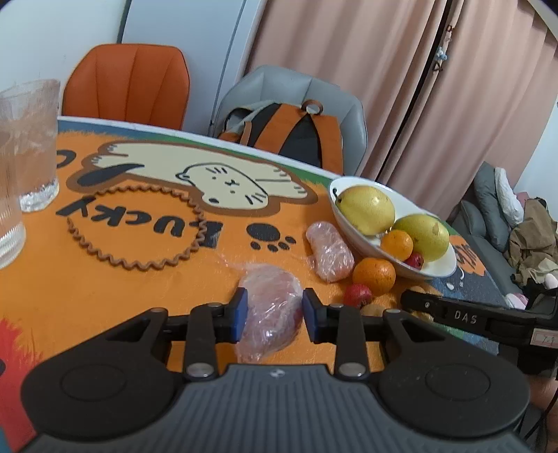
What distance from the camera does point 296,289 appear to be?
14.3cm

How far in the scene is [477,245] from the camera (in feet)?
4.736

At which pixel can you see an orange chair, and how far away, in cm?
(129, 84), 72.1 cm

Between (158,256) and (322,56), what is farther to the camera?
(322,56)

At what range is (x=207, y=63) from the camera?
2.682 feet

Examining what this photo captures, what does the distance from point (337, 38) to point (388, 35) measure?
0.308 meters

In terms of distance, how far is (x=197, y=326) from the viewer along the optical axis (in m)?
0.083

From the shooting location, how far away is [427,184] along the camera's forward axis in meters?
1.624

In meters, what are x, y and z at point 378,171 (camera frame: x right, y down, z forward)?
(0.652, -0.387, 1.544)

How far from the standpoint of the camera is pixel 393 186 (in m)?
1.623

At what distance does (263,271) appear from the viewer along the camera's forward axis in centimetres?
15.7

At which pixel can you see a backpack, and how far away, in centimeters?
(289, 129), 67.4 centimeters

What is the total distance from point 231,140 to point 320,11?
1.069 m

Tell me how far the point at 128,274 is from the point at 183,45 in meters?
0.975

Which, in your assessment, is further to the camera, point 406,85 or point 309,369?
point 406,85

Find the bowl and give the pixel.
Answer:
(441, 268)

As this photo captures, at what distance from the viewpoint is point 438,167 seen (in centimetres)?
153.5

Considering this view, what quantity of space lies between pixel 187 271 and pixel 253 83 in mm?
718

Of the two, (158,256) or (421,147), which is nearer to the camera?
(158,256)

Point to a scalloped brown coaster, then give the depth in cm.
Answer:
(136, 227), 22.1 cm

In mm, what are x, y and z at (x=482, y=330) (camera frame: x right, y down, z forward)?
(144, 69, 129)
